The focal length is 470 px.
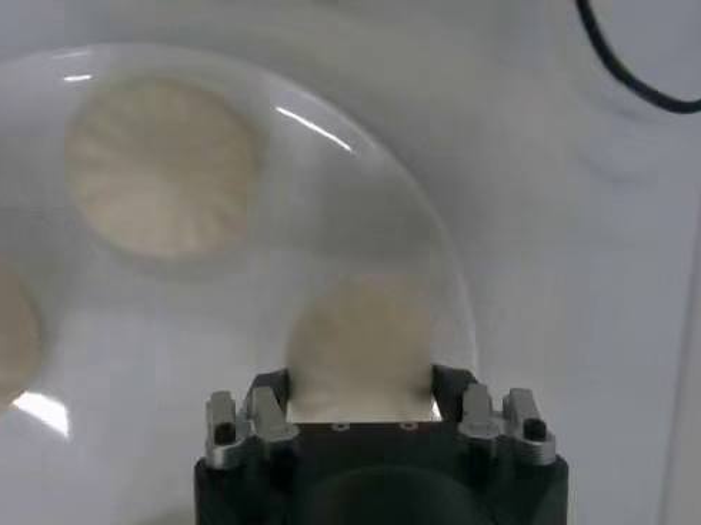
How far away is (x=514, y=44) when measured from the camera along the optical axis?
0.959 ft

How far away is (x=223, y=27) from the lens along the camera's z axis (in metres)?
0.243

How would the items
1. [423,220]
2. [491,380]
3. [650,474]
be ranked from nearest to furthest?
[423,220] < [491,380] < [650,474]

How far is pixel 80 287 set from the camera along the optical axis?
0.219 metres

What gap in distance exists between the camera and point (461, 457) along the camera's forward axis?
14.9 centimetres

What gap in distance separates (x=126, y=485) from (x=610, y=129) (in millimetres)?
354

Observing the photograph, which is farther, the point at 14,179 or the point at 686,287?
the point at 686,287

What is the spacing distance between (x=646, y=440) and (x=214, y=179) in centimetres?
32.7

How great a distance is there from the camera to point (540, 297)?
296 mm

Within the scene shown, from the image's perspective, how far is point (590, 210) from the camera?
30.7cm

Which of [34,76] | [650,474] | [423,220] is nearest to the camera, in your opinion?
[34,76]

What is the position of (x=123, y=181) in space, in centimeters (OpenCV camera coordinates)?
(-10.3, -3.7, 21.2)

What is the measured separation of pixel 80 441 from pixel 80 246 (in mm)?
93

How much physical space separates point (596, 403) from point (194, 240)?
0.891 ft

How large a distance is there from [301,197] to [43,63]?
126mm

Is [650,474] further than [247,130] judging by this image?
Yes

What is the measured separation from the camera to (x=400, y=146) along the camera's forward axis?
0.271 metres

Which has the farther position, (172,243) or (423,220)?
(423,220)

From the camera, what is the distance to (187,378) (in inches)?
9.20

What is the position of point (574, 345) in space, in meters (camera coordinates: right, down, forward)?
(0.145, 0.054, 0.304)

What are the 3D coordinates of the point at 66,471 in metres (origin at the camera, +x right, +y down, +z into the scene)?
(-0.135, 0.099, 0.217)

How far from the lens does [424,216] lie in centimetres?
24.9

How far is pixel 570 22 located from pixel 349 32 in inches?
5.90
